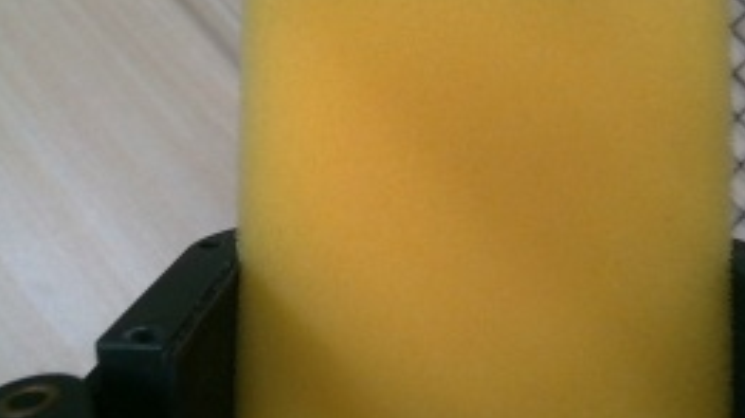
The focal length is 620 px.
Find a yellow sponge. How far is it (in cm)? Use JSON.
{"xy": [484, 385], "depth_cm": 7.9}
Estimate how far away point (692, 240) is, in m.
0.082
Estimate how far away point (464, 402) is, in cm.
7.9
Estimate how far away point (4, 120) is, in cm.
23.4
